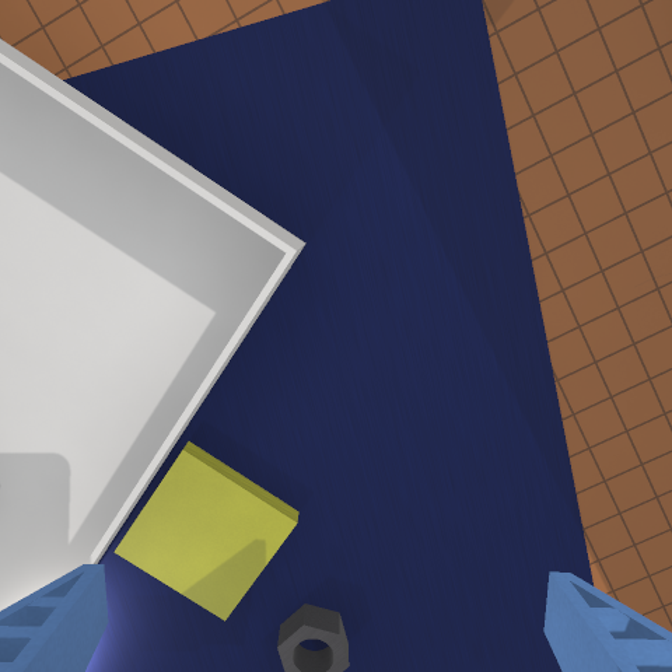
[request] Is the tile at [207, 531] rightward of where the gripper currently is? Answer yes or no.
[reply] No.
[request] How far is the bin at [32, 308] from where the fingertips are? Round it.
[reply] Close to 7 in.
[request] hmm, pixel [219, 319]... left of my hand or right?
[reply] My answer: left.
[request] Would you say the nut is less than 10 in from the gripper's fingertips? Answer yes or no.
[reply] Yes.
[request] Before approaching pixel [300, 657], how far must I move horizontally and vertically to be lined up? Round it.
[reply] The offset is 0 in to the left and 4 in down.
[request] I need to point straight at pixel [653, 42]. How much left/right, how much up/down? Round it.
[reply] 4 in to the right and 5 in up should do it.
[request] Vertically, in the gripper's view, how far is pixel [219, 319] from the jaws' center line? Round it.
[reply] Approximately 1 in up.
